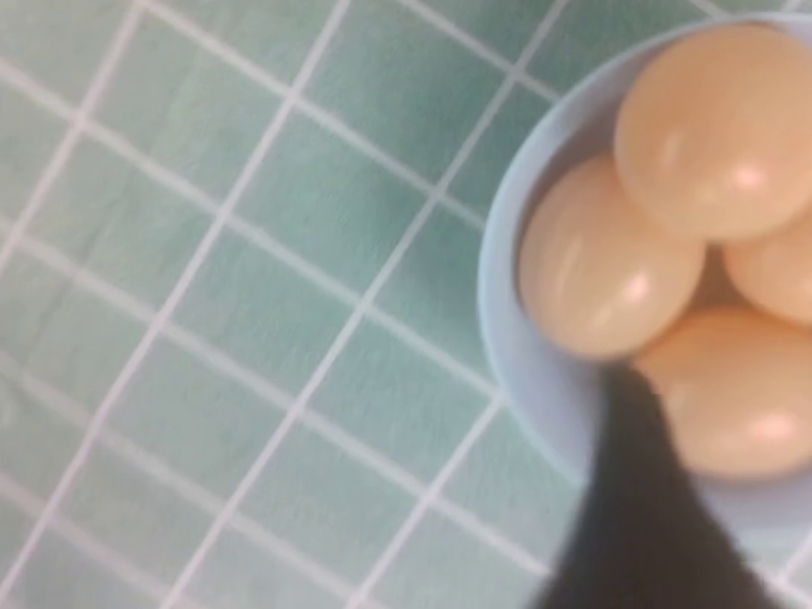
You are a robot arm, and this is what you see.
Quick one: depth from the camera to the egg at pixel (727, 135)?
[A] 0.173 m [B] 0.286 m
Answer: A
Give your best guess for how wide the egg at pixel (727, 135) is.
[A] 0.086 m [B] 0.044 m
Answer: B
